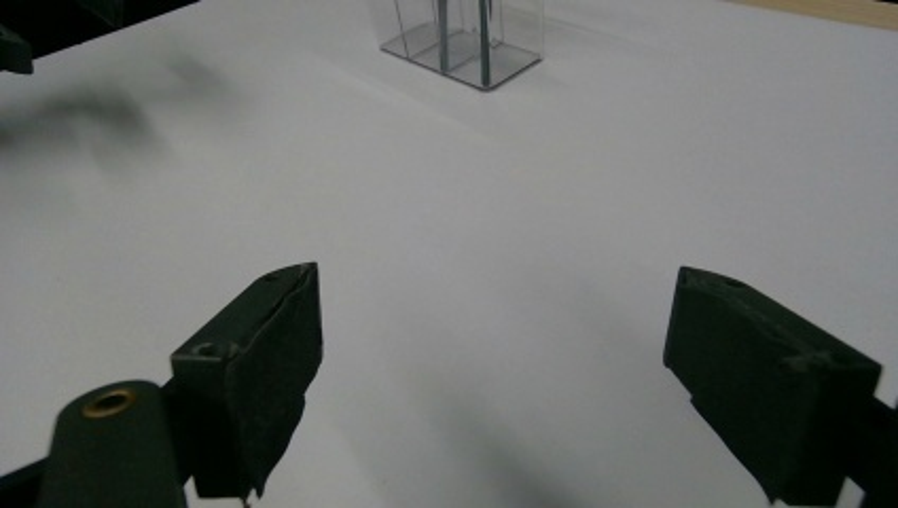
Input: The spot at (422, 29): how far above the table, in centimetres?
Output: It's 2.8 cm up.
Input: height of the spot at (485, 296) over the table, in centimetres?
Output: Its height is 0.0 cm.
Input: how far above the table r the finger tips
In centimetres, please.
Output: I'd estimate 7.0 cm.
